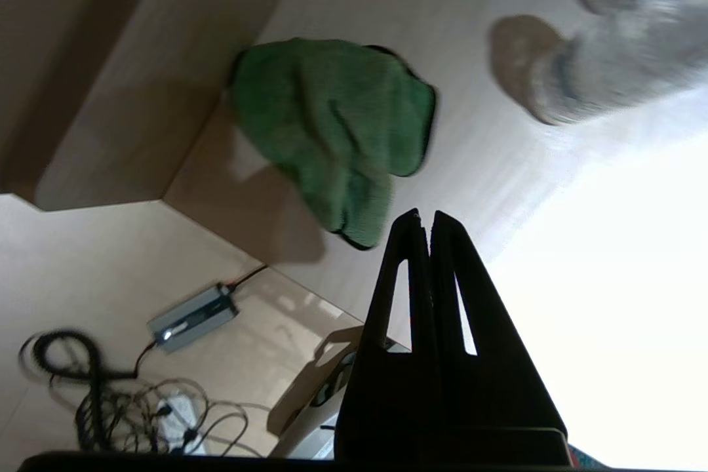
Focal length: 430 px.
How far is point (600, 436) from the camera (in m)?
0.44
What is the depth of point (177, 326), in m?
1.14
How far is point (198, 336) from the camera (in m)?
1.16
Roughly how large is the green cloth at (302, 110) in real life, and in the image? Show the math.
True size ≈ 16.7 cm
Edges: (234, 72), (413, 172)
Size in pixels = √((413 − 234)² + (172 − 72)²) = 205 px
